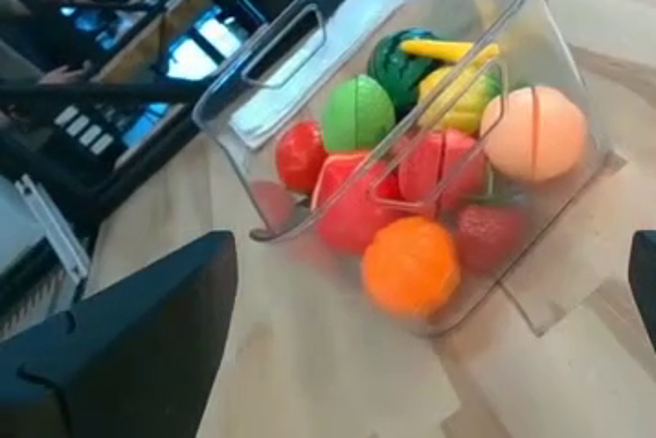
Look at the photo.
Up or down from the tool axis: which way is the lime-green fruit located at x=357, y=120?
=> down
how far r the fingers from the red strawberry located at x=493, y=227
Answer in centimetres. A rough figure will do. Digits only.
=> 18
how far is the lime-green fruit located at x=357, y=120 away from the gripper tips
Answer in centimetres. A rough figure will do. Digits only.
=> 27
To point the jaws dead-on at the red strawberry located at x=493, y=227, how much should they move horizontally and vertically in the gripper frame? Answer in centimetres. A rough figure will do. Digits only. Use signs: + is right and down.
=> [4, 8]
